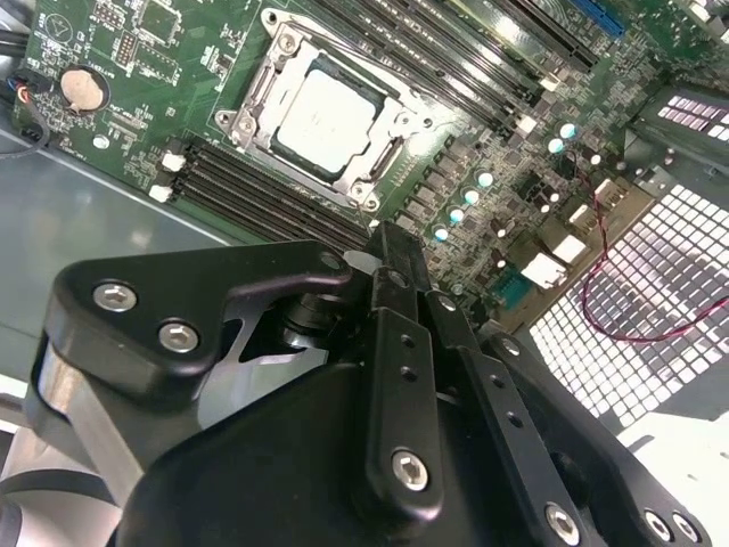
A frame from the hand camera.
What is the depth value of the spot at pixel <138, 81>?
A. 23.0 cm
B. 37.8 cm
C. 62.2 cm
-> A
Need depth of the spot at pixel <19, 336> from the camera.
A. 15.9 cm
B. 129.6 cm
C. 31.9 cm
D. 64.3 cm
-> C
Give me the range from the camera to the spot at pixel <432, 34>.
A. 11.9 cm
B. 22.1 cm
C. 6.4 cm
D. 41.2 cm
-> B
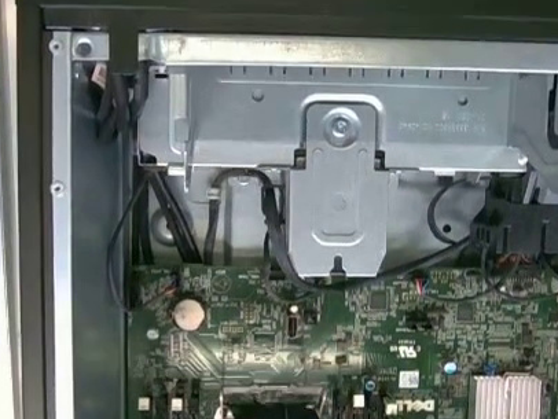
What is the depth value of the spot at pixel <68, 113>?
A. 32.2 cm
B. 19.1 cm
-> B
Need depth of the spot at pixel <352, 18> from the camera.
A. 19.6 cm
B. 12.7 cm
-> A
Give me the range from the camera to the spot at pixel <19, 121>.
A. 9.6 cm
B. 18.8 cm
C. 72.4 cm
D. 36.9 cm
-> B
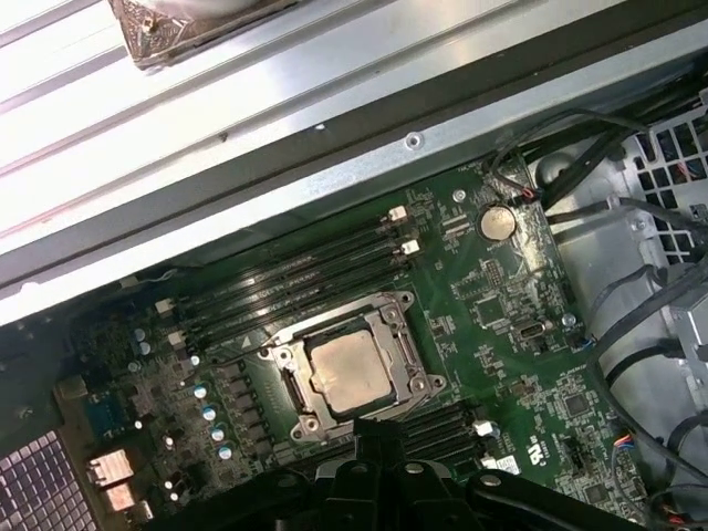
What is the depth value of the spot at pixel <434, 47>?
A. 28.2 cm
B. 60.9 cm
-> A
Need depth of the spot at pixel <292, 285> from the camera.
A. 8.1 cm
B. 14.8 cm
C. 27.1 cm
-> C
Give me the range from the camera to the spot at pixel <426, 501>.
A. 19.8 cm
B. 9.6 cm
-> B
